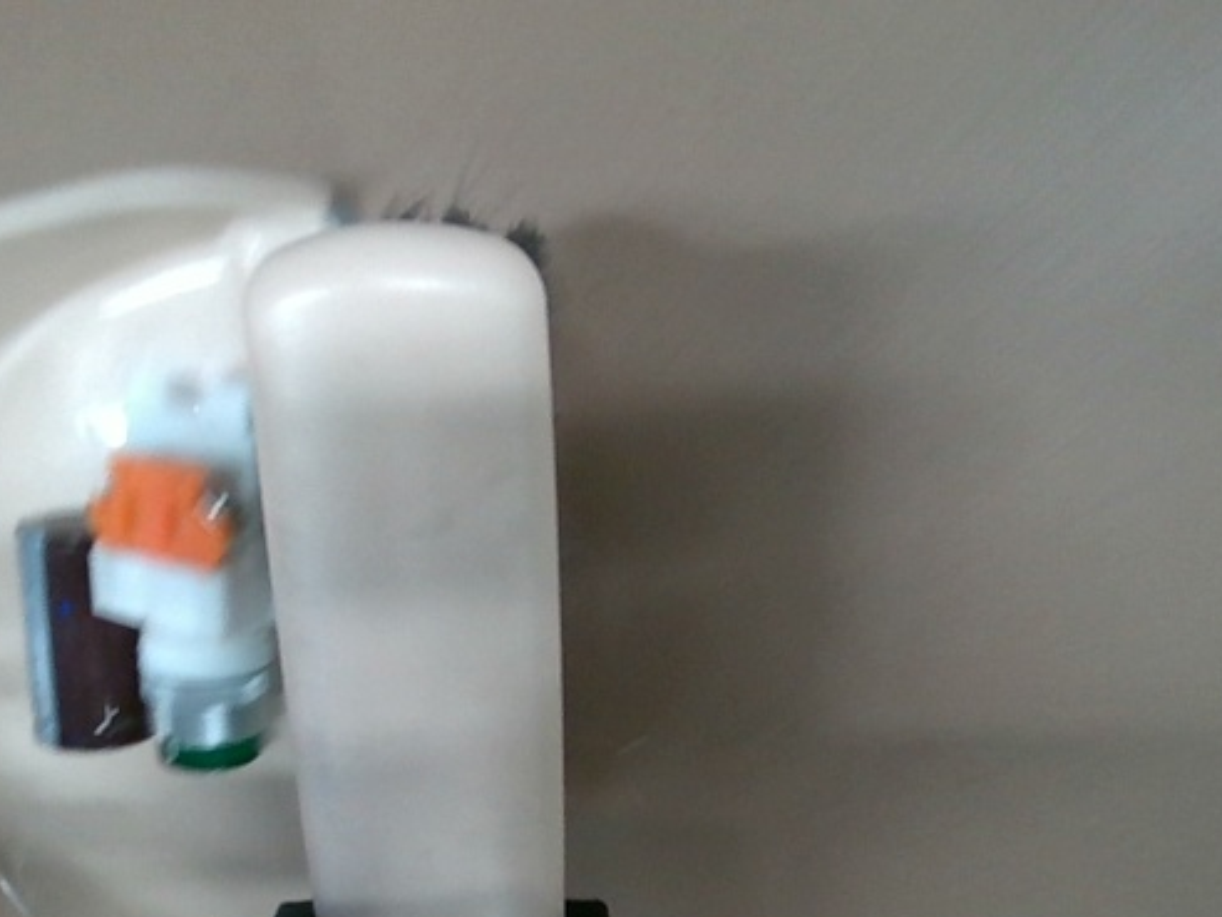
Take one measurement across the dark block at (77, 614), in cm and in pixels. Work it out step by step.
True size ≈ 5.6 cm
Opposite edges: (65, 510), (93, 749)
Size in the image = √((93 - 65)² + (749 - 510)²) = 241 px
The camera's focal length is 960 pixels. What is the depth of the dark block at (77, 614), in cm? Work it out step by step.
Distance = focal length · true size / size in the image = 960 · 5.6 / 241 = 22.3 cm
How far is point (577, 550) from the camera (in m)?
0.194
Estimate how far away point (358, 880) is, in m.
0.142
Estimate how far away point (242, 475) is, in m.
0.197
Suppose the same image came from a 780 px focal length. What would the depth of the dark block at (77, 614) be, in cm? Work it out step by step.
Distance = focal length · true size / size in the image = 780 · 5.6 / 241 = 18.1 cm
